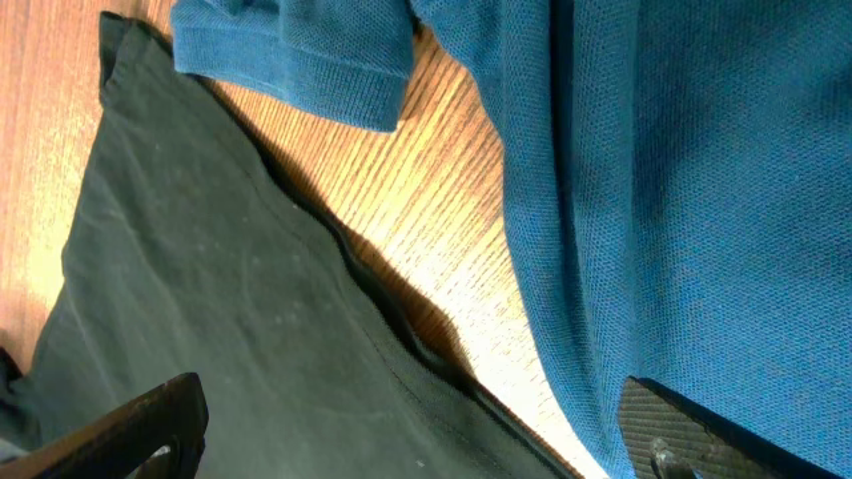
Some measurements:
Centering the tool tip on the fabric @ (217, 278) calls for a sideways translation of 108 millimetres to the left.
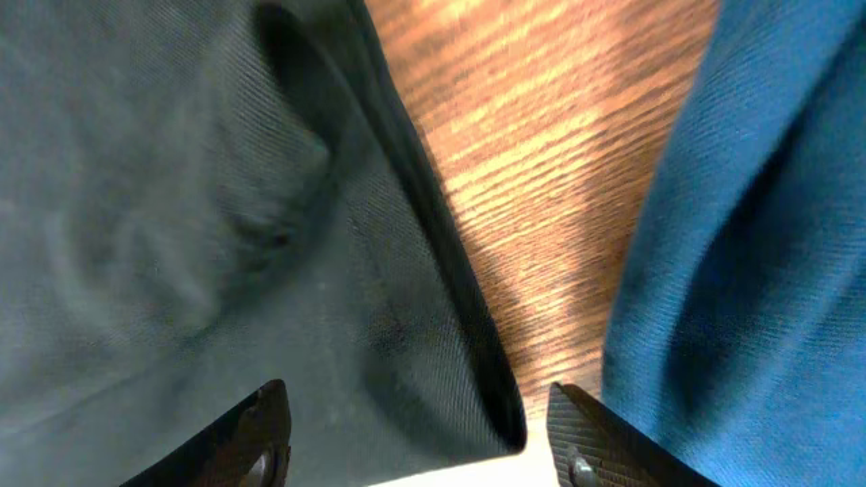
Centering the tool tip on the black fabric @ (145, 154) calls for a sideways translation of 78 millimetres to the left.
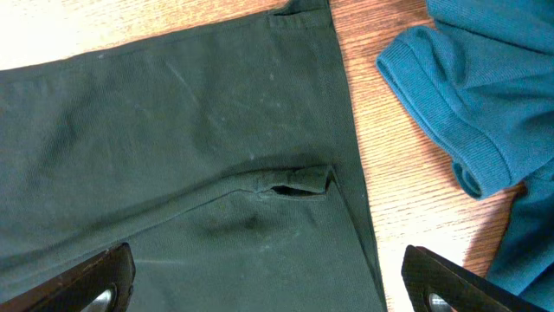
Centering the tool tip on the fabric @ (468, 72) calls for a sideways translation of 123 millimetres to the right.
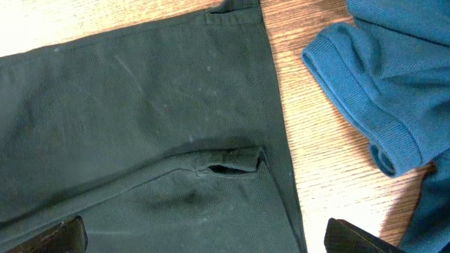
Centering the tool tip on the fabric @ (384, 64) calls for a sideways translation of 123 millimetres to the right.
